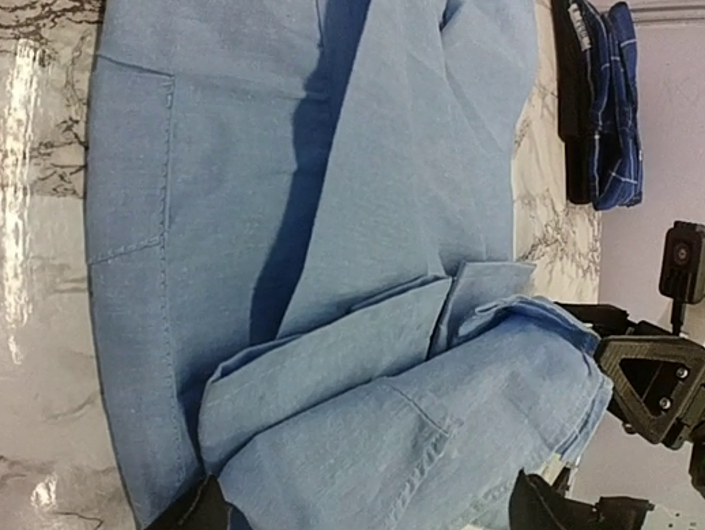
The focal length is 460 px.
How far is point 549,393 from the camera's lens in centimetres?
17.4

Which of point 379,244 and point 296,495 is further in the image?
point 379,244

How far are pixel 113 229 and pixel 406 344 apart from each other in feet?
0.361

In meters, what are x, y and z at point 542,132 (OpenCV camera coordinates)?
(0.170, -0.119, 0.377)

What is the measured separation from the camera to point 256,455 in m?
0.123

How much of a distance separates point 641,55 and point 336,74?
744 mm

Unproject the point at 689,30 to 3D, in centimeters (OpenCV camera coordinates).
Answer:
(56.2, -39.4, 55.6)

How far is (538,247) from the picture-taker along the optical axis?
0.374m

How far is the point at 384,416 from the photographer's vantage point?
144 mm

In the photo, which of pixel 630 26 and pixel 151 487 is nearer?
pixel 151 487

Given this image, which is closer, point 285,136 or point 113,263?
point 113,263

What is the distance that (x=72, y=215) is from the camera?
10.2 cm

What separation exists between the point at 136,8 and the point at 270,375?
111 mm

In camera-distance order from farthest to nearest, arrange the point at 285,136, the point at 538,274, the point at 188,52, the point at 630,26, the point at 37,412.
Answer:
the point at 630,26 > the point at 538,274 > the point at 285,136 > the point at 188,52 > the point at 37,412

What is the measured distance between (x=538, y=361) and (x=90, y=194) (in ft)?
0.581

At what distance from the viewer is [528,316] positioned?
0.211 meters

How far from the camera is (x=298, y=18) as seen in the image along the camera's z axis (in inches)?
5.30

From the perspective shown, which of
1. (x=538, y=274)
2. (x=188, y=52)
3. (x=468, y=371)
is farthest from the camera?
(x=538, y=274)

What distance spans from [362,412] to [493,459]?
55mm

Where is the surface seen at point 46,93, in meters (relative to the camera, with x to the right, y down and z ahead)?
(-0.077, -0.043, 0.092)

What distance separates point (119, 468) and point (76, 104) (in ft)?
0.332

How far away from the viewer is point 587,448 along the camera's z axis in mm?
697

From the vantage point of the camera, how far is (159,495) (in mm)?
118
